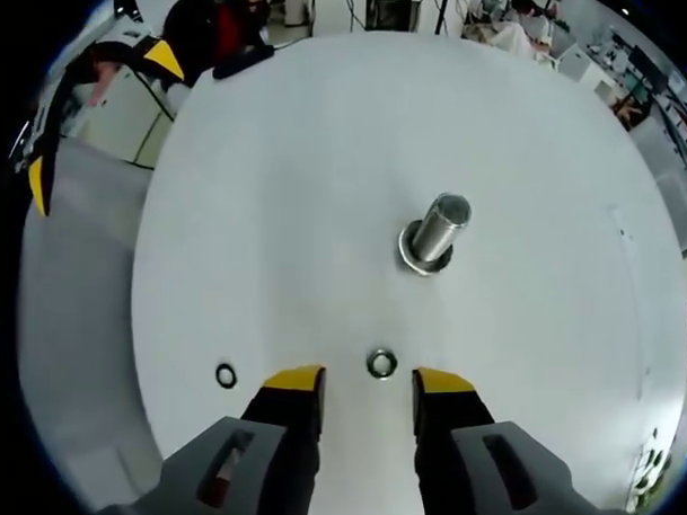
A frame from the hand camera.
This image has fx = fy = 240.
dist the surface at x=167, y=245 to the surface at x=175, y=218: 2.7 centimeters
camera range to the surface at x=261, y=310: 15.3 centimeters
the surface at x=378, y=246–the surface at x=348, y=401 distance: 10.5 centimeters
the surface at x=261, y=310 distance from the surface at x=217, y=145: 18.4 centimeters
